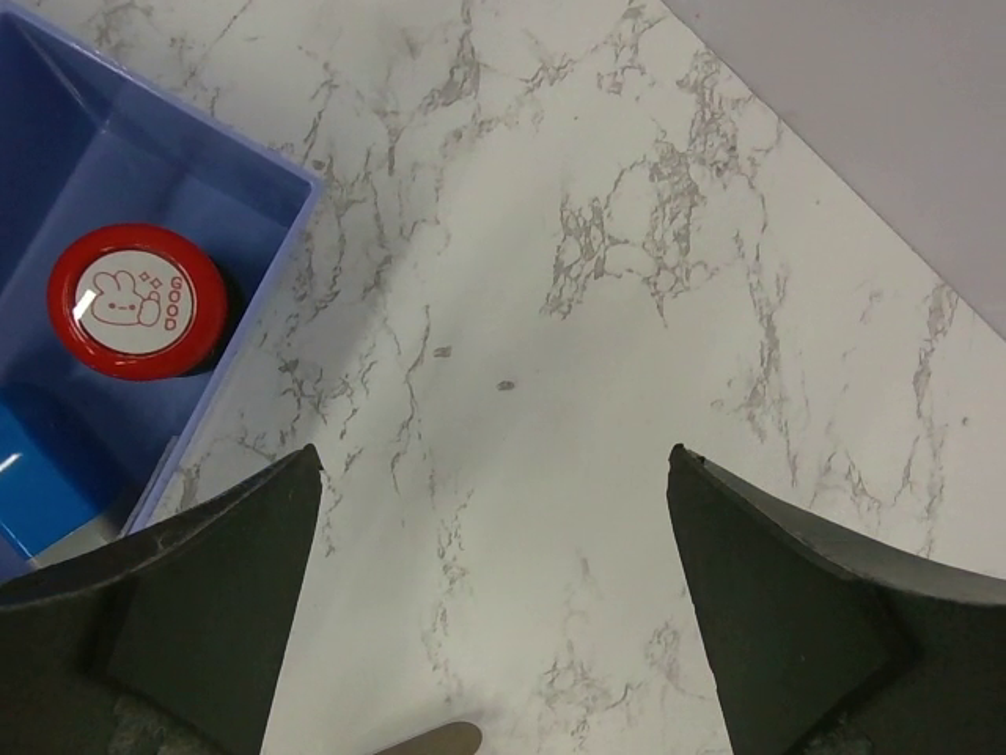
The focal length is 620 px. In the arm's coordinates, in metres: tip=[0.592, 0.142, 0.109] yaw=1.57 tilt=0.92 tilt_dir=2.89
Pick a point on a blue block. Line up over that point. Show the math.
Blue block: pixel (32, 472)
Going straight down, the gripper lands at: (421, 437)
Gap right in the image ≈ -0.110 m
Gap up in the image ≈ -0.003 m
Image right, in the arm's axes = (cos(yaw), sin(yaw)) = (cos(1.57), sin(1.57)) = (0.001, 1.000)
Image up, in the arm's axes = (-sin(yaw), cos(yaw)) = (-1.000, 0.001)
Move = gap right * image right + gap up * image up = -0.110 * (0.001, 1.000) + (-0.003) * (-1.000, 0.001) = (0.003, -0.110) m
Goal = tip + move = (0.592, 0.142) + (0.003, -0.110) = (0.595, 0.032) m
Length of the move = sqrt(0.003^2 + (-0.110)^2) = 0.110 m
Lined up before the move (within 0.02 m)? 0.110 >= 0.02, so no
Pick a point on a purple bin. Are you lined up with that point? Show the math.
Purple bin: pixel (252, 165)
Going straight down, the gripper lands at: (421, 437)
Gap right in the image ≈ -0.056 m
Gap up in the image ≈ 0.076 m
Image right, in the arm's axes = (cos(yaw), sin(yaw)) = (cos(1.57), sin(1.57)) = (0.001, 1.000)
Image up, in the arm's axes = (-sin(yaw), cos(yaw)) = (-1.000, 0.001)
Move = gap right * image right + gap up * image up = -0.056 * (0.001, 1.000) + 0.076 * (-1.000, 0.001) = (-0.076, -0.056) m
Goal = tip + move = (0.592, 0.142) + (-0.076, -0.056) = (0.516, 0.086) m
Length of the move = sqrt((-0.076)^2 + (-0.056)^2) = 0.094 m
Lined up (within 0.02 m)? 0.094 >= 0.02, so no
